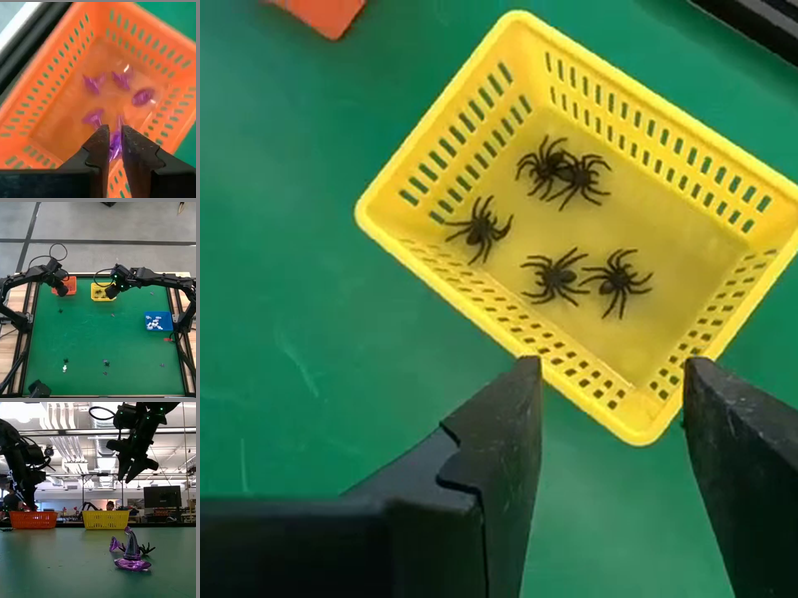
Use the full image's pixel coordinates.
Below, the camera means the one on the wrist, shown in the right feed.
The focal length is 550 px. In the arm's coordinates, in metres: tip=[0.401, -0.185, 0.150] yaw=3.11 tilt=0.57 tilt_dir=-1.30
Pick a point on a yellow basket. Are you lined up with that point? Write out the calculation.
Yellow basket: at (773, 209)
Spot straight below the gripper: (658, 392)
Error right in the picture ≈ 0.048 m
Error up in the picture ≈ 0.072 m
Picture right, in the arm's axes = (cos(yaw), sin(yaw)) = (cos(3.11), sin(3.11)) = (-1.000, 0.032)
Picture up, in the arm's axes = (-sin(yaw), cos(yaw)) = (-0.032, -1.000)
Move = error right × picture right + error up × picture up = 0.048 × (-1.000, 0.032) + 0.072 × (-0.032, -1.000) = (-0.050, -0.070) m
Target = tip + move = (0.401, -0.185) + (-0.050, -0.070) = (0.351, -0.255) m
Distance to move = √((-0.050)² + (-0.070)²) = 0.086 m
Lined up (within 0.02 m)? 0.086 ≥ 0.02, so no
